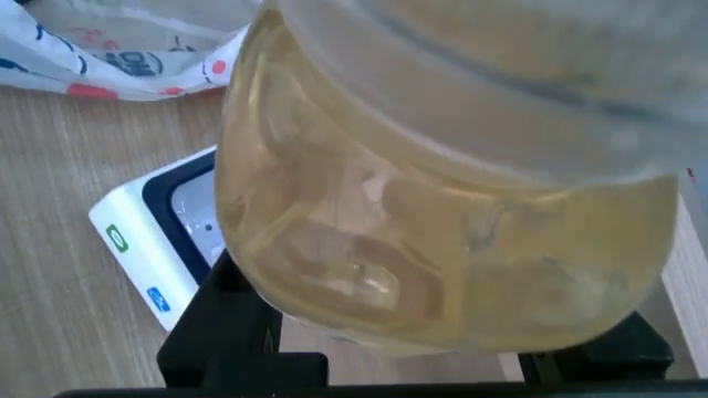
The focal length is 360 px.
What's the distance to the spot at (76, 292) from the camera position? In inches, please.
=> Roughly 9 inches from the viewpoint.
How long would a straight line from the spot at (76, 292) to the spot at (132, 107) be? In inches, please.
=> Best guess: 5 inches.
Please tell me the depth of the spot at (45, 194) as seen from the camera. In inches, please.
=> Approximately 9 inches.
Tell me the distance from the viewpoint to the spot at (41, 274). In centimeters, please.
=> 21 centimeters from the camera.
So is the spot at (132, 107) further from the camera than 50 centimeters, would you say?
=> No
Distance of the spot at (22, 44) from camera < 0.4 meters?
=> Yes
